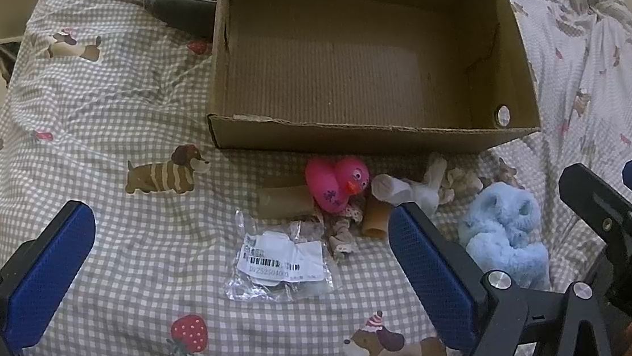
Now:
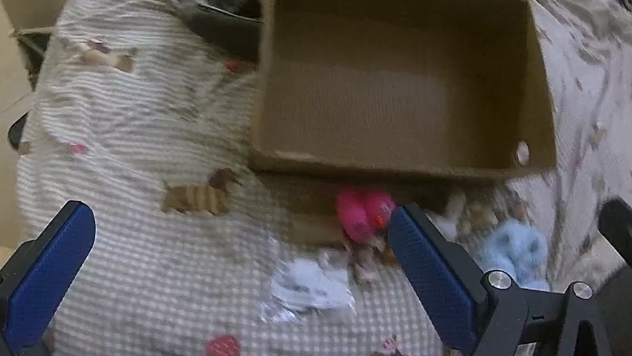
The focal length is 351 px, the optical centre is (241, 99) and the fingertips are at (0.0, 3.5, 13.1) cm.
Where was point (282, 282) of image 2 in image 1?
[250, 256]
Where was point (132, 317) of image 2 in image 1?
[94, 299]
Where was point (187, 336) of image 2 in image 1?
[150, 317]
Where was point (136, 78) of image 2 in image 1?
[102, 65]
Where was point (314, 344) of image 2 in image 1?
[289, 323]
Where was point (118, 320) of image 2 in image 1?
[80, 303]
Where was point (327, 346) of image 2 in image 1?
[305, 325]
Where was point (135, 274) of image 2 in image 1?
[97, 254]
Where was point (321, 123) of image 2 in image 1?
[287, 96]
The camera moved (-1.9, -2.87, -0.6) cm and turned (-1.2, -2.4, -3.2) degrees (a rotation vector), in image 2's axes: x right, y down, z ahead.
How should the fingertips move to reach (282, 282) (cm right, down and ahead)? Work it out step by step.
Match in image 1: (250, 256)
Lens distortion: too large to triangulate
Estimated depth: about 21.9 cm
Right of the camera: about 2.8 cm
Down from the camera: about 12.6 cm
Offset = (right, down, depth) - fingertips = (2.8, 12.6, 21.9) - (0.0, 3.5, 13.1) = (2.8, 9.1, 8.8) cm
If I closed now, would that point be between the fingertips? no
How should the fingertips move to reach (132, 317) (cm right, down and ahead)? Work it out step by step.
Match in image 1: (94, 299)
Lens distortion: too large to triangulate
Estimated depth: about 19.6 cm
Right of the camera: about -7.3 cm
Down from the camera: about 14.7 cm
Offset = (right, down, depth) - fingertips = (-7.3, 14.7, 19.6) - (0.0, 3.5, 13.1) = (-7.3, 11.2, 6.5) cm
If I closed now, would that point be between the fingertips? no
